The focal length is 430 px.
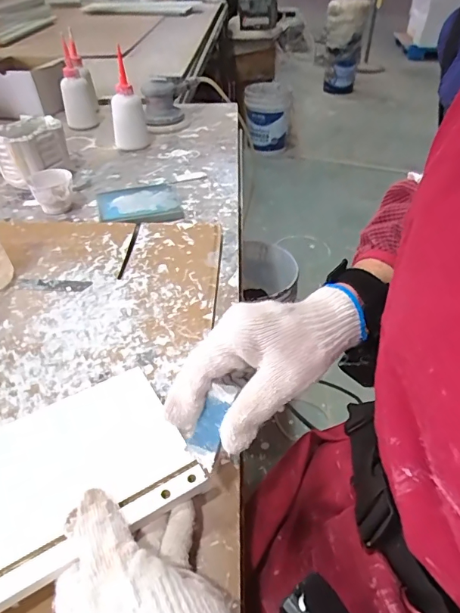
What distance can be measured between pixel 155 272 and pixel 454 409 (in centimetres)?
42.4

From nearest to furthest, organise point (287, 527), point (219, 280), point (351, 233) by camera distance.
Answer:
point (287, 527) → point (219, 280) → point (351, 233)

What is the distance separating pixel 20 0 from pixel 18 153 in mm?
1404

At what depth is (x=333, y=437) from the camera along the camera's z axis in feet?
1.172

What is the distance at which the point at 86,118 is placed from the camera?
35.51 inches

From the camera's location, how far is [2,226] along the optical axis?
0.605 meters

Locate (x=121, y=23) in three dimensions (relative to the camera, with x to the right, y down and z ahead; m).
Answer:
(-0.486, -1.264, 1.920)

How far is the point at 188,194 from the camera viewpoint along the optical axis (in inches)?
27.17

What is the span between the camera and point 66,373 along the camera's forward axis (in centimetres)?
40.9

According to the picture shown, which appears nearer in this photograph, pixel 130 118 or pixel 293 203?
pixel 130 118

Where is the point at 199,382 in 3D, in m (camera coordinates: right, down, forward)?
(-0.019, 0.048, 0.273)

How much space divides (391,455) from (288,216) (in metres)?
1.958

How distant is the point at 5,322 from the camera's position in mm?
460

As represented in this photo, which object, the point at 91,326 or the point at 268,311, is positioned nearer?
the point at 268,311

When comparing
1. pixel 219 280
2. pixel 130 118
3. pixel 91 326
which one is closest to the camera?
pixel 91 326

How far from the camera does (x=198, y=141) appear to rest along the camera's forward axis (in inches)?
33.64

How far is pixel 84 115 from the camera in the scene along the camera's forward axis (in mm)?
900

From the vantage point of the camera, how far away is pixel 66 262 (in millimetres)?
538

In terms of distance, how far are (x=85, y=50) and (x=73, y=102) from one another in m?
0.637

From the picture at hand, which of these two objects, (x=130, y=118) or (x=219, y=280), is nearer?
(x=219, y=280)

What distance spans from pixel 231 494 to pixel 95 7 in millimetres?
2581

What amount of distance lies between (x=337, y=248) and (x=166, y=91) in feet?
4.328

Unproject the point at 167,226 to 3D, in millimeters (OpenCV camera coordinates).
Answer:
(-86, -110, 593)
